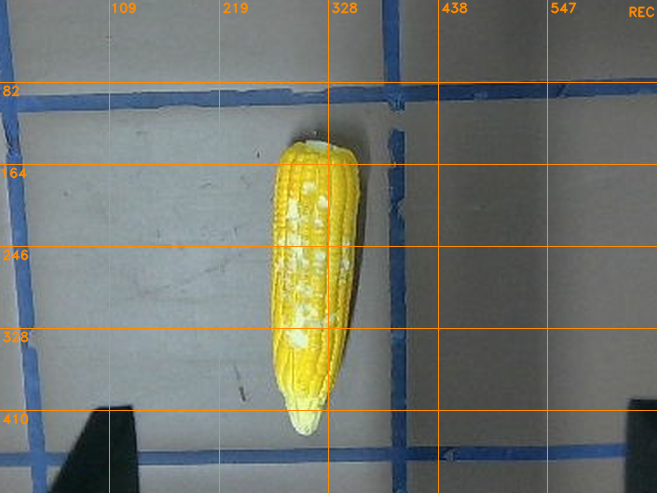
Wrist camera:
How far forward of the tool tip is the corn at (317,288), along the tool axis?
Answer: 286 mm
